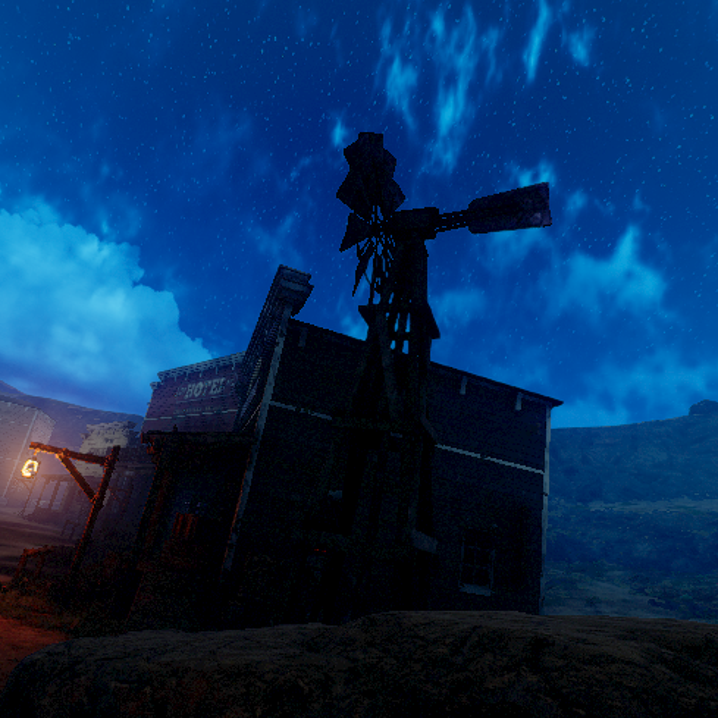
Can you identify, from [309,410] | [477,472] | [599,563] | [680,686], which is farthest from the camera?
[599,563]

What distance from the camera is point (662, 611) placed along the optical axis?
28458 mm

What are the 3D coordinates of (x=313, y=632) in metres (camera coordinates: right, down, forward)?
(-0.21, 1.28, 2.11)

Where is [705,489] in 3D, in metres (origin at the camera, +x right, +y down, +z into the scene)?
(40.65, 15.54, 56.31)

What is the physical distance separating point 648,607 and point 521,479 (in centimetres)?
2459

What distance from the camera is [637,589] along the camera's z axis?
3244 cm

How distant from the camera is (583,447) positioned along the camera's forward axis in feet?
230

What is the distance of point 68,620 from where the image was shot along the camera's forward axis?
25.3 ft

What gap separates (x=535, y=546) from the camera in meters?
12.2

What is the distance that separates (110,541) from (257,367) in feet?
31.3

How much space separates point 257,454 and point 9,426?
54.8 meters

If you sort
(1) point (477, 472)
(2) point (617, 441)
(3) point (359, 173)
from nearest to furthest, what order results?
1. (3) point (359, 173)
2. (1) point (477, 472)
3. (2) point (617, 441)

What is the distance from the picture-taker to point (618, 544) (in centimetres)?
4421

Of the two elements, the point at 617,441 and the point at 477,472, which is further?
the point at 617,441

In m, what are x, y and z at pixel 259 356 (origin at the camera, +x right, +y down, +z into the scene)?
(-3.53, -0.07, 16.40)

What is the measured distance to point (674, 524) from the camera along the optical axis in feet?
147

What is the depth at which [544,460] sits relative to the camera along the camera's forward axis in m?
13.2

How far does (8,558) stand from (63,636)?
9600mm

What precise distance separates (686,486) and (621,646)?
231ft

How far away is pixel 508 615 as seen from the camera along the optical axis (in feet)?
6.55

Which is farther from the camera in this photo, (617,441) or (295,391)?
(617,441)

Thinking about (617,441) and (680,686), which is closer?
(680,686)

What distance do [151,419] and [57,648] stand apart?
37.0 meters
